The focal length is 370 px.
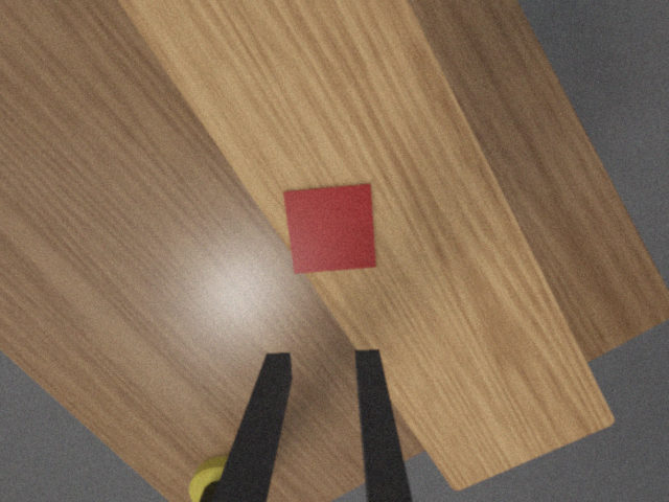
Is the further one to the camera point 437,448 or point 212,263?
point 437,448

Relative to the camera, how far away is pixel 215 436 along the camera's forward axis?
0.490 m

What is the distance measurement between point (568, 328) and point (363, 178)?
295 mm

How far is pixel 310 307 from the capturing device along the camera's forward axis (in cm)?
43.3

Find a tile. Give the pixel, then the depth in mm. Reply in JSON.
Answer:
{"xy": [330, 228], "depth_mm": 399}

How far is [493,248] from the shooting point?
406 millimetres

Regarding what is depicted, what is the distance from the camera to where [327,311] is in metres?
0.433

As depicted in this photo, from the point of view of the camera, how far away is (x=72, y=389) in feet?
1.553

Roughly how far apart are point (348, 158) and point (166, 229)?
212 millimetres

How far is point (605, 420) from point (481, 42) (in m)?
0.471

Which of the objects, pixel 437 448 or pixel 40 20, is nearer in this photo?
pixel 40 20

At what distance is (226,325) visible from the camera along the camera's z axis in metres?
0.442

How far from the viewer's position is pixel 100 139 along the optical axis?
38.2 cm

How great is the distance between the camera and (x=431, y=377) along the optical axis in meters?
0.456

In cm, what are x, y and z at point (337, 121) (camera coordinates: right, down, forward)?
(0.3, -12.8, 37.1)

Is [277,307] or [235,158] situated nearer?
[235,158]

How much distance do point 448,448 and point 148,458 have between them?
40.0 centimetres

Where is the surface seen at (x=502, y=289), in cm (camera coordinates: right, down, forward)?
(18.8, 4.3, 42.0)
